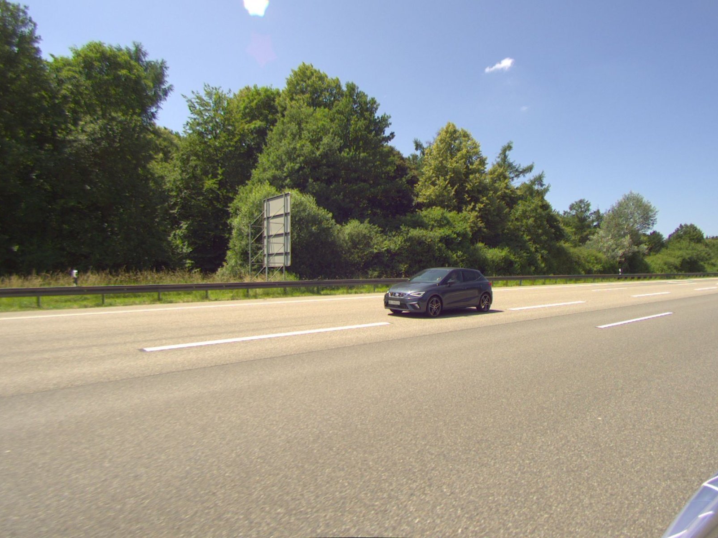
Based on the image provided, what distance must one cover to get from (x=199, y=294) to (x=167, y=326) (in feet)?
29.7

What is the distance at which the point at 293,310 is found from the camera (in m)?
14.6

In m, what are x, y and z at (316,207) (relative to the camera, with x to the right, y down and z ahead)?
(-3.27, -4.56, 34.34)

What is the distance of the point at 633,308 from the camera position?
15772 mm

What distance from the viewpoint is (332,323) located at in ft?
37.7

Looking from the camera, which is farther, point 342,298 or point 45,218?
point 45,218

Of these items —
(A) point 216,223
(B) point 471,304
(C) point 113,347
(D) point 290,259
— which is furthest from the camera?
(A) point 216,223

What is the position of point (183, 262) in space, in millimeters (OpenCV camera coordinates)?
(-13861, -514, 35204)

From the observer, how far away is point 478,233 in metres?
44.7

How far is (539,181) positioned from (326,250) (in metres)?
45.9

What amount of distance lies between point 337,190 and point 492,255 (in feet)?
53.3

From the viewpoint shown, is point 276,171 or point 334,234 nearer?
point 334,234

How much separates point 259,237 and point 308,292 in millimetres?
7364

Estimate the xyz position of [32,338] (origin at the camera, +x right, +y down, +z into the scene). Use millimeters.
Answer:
(-6662, 1360, 9132)

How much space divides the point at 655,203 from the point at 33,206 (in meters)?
67.7

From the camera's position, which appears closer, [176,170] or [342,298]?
[342,298]

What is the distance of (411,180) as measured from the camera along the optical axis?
50483 millimetres

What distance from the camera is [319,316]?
1287cm

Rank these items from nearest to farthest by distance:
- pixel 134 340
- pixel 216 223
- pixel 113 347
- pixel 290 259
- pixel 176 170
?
pixel 113 347
pixel 134 340
pixel 290 259
pixel 216 223
pixel 176 170

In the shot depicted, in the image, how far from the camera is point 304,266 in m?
29.6

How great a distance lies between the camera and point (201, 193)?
44544mm

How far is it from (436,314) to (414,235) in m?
21.6

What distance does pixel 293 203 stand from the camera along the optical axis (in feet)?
92.8
